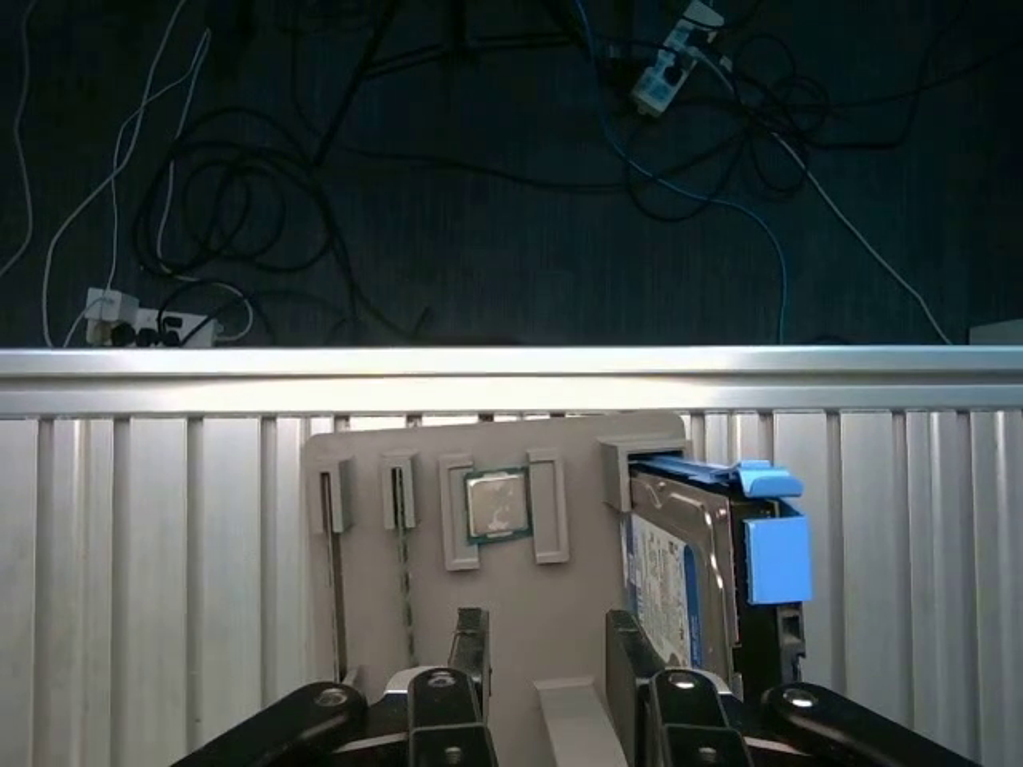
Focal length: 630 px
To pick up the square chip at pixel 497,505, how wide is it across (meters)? 0.032 meters
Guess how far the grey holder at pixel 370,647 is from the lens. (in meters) 0.335 meters
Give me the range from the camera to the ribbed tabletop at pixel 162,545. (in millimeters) 339 millimeters
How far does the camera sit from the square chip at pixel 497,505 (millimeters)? 333 millimeters
